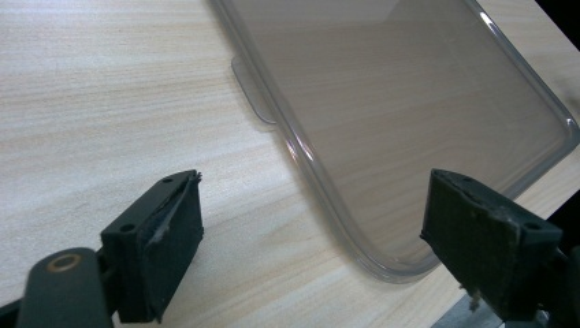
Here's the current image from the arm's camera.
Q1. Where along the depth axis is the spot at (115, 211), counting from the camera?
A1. 10.7 centimeters, roughly.

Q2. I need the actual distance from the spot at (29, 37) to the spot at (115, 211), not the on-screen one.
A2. The distance is about 8.2 centimeters.

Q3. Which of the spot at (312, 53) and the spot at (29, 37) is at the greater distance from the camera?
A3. It's the spot at (312, 53).

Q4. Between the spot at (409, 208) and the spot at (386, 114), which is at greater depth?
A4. The spot at (386, 114) is further away.

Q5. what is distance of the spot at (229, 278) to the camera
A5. 11.3 centimeters, roughly.

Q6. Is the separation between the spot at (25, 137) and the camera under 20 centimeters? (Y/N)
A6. Y

